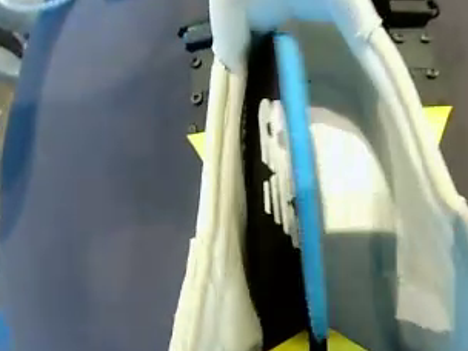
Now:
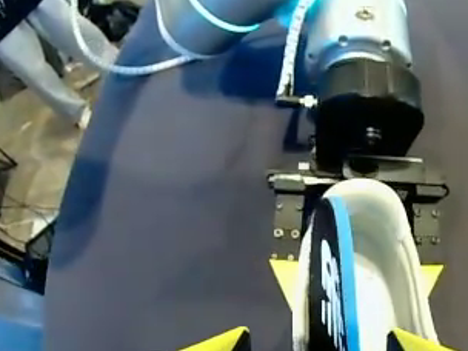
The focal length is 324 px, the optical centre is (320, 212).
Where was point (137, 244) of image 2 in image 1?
[67, 175]
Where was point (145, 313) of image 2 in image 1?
[84, 255]
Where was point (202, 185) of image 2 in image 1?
[127, 84]
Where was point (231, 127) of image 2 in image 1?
[157, 14]
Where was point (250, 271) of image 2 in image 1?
[188, 170]
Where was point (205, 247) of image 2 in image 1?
[135, 154]
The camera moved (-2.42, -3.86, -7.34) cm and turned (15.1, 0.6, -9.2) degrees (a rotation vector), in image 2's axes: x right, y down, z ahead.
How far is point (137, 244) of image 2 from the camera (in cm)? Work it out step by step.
Same point in image 1: (67, 175)
Lens distortion: too large to triangulate
Depth by eye ≈ 27.5 cm
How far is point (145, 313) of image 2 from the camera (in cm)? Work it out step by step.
Same point in image 1: (84, 255)
Lens distortion: too large to triangulate
Depth by eye ≈ 24.8 cm
